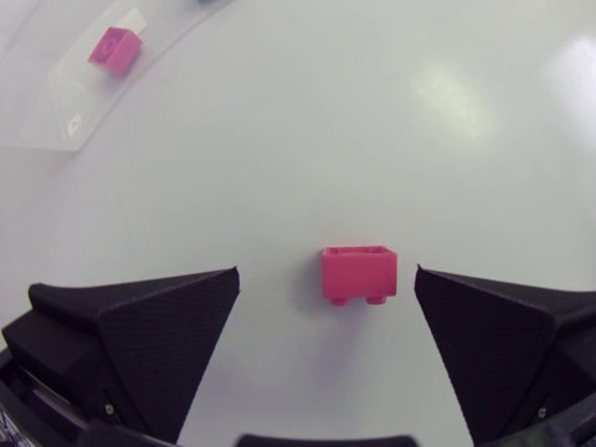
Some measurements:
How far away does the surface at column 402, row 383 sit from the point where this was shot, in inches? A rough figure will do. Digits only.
6
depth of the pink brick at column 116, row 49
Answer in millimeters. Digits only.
135
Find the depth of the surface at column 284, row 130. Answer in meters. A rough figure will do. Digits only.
0.15
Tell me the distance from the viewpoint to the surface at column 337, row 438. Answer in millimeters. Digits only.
149
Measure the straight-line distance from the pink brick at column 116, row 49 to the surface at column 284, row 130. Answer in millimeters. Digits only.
138
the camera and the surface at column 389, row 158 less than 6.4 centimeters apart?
No.
